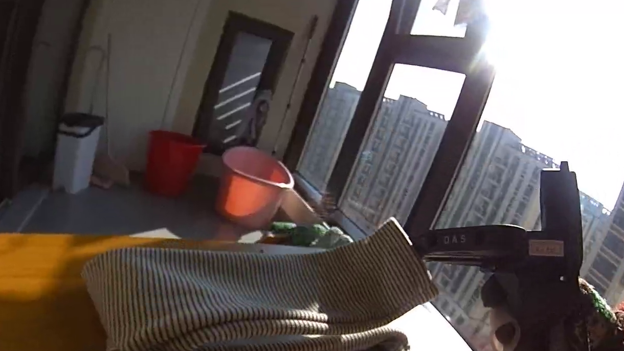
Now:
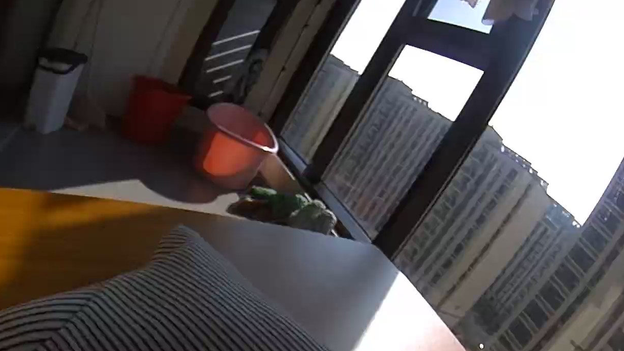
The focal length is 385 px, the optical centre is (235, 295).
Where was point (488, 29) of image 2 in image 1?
[462, 33]
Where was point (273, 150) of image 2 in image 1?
[289, 185]
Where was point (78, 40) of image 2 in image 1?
[92, 103]
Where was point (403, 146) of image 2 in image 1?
[406, 162]
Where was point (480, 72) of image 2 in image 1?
[463, 76]
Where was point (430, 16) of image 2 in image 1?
[412, 31]
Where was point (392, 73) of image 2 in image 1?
[390, 92]
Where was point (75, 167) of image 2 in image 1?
[105, 222]
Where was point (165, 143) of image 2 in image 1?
[188, 192]
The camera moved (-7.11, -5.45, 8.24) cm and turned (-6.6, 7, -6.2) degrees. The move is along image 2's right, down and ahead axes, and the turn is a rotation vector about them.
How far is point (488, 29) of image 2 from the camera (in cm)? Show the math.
In image 1: (462, 33)
Lens distortion: too large to triangulate
Depth ≈ 94.8 cm
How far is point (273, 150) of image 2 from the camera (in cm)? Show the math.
In image 1: (289, 185)
Lens distortion: too large to triangulate
Depth ≈ 184.2 cm
